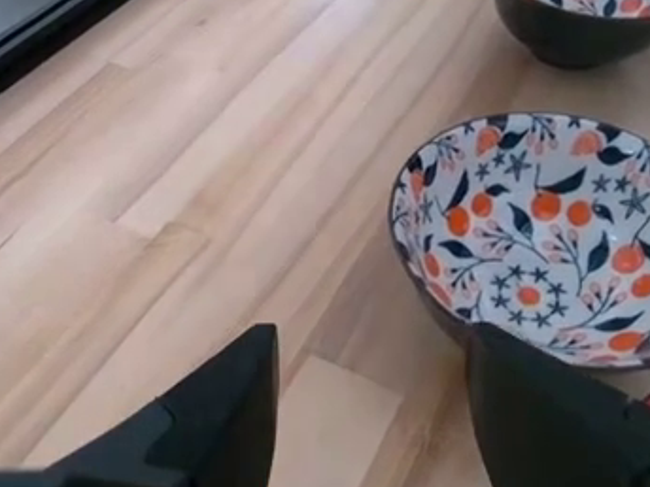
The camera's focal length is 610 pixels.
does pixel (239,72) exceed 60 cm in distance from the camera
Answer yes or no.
No.
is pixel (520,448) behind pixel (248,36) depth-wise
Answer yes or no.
No.
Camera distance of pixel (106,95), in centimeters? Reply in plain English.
Looking through the camera, pixel (106,95) is about 36.2 cm away.
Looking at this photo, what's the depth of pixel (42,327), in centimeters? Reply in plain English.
From the lens, pixel (42,327) is about 25.9 cm away.
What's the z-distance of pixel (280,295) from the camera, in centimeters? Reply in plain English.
From the lens, pixel (280,295) is about 26.8 cm away.
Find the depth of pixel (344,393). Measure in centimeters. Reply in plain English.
The estimated depth of pixel (344,393) from the camera is 23.8 cm.
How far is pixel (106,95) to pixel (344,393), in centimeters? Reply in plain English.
The vector from pixel (106,95) to pixel (344,393) has a length of 23.6 cm.
